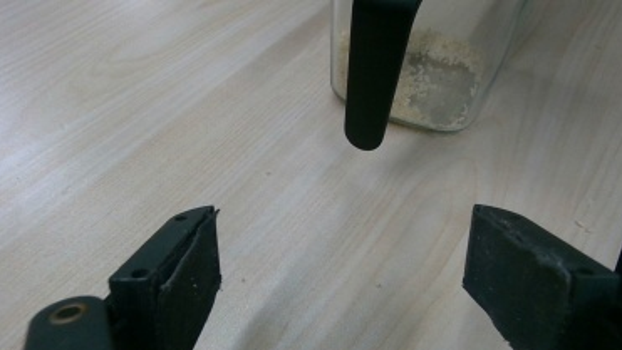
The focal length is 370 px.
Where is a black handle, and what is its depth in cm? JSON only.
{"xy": [383, 17], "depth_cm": 10.4}
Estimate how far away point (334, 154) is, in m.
0.166
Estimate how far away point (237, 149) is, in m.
0.169
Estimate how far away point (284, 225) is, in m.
0.146
